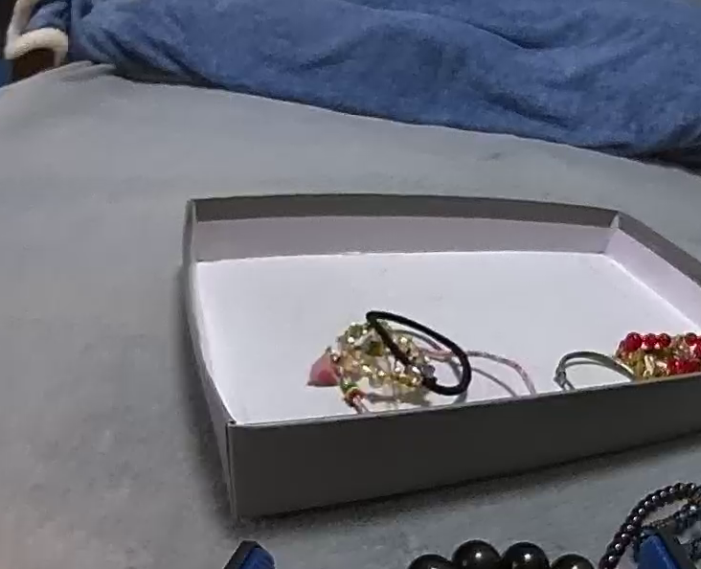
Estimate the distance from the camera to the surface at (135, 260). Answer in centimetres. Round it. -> 32
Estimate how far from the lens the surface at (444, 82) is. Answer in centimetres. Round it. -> 95
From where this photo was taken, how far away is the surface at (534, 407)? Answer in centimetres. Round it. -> 17
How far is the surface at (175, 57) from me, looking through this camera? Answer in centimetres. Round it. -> 89
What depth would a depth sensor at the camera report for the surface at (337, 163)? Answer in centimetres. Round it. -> 55
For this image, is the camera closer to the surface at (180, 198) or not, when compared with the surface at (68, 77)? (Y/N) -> Y
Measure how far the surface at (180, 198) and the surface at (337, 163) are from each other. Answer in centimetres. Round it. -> 18
